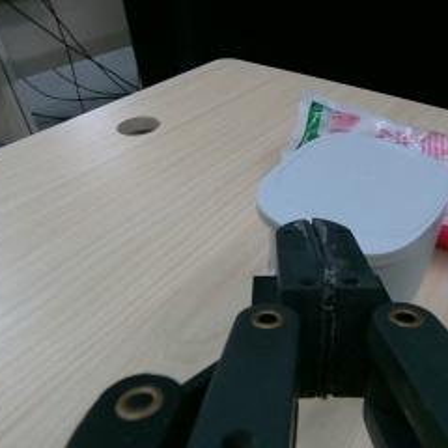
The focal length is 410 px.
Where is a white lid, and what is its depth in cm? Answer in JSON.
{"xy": [361, 182], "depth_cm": 17.9}
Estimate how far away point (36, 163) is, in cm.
41.2
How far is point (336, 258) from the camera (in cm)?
9.5
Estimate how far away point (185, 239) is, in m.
0.32
